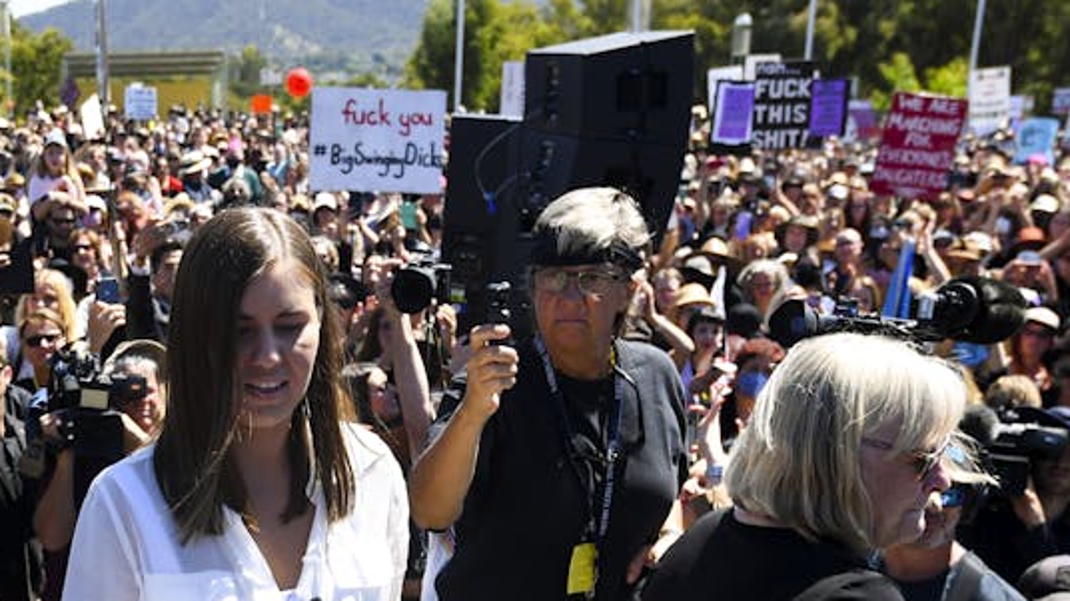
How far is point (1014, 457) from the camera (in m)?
4.008
